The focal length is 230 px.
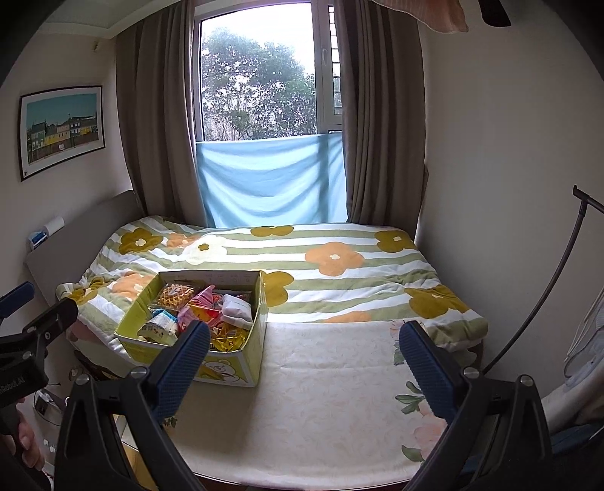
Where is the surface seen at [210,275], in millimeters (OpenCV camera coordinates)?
(-209, 40, 501)

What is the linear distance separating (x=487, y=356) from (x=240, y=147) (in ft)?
5.505

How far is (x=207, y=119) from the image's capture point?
1273 millimetres

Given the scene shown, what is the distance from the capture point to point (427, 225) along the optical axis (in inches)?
46.83

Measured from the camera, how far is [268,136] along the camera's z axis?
134.0cm

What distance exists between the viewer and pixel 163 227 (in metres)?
1.264

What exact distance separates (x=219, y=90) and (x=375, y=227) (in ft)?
4.468

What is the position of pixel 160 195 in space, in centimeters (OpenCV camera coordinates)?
(-98.6, -42.9, 135.6)

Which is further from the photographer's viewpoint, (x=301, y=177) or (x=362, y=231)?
(x=301, y=177)

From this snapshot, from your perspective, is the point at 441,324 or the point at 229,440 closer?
the point at 229,440

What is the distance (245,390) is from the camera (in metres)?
0.355

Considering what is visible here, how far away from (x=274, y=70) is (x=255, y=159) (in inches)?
24.98

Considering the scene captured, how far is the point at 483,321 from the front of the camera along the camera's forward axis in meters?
0.530

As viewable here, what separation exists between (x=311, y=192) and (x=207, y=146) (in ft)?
2.504

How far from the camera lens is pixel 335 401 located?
0.335 meters

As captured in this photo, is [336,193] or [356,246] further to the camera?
[336,193]

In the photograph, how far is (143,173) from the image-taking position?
121.8 centimetres

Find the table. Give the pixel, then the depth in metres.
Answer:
(321, 408), 0.325 metres
